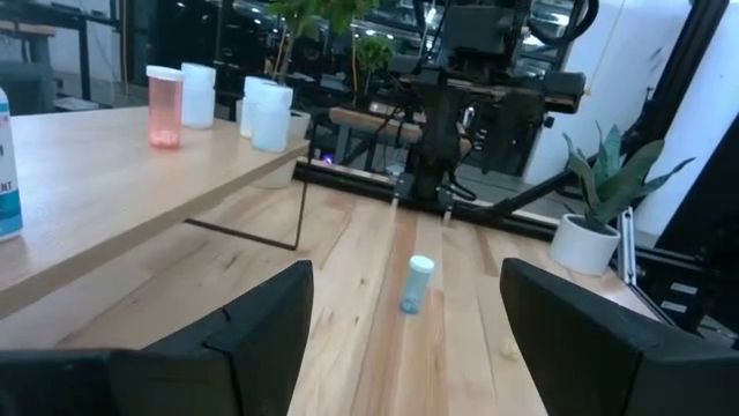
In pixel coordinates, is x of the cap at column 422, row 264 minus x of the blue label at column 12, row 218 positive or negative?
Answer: positive
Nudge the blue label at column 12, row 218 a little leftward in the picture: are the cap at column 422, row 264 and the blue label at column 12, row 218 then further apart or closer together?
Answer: further apart
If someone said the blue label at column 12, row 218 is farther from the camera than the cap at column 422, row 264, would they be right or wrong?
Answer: wrong
